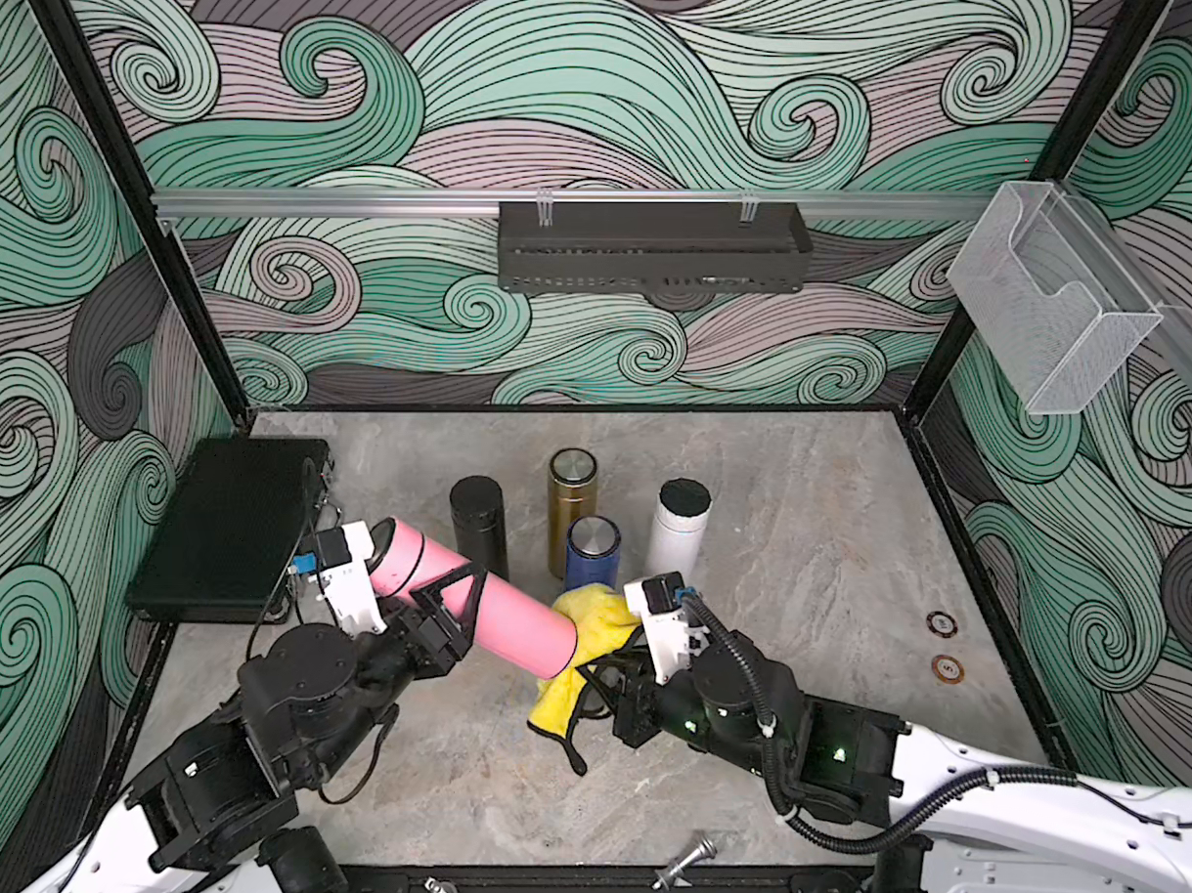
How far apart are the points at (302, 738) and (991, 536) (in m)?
1.04
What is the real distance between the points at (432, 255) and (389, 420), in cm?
30.5
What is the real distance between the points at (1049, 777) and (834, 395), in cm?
88.6
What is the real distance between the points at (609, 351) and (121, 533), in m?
0.77
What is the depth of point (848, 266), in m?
1.07
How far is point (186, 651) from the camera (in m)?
0.95
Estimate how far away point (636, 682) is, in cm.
60.5
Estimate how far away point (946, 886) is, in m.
0.61
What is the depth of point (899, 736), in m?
0.53
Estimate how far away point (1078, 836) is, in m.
0.45
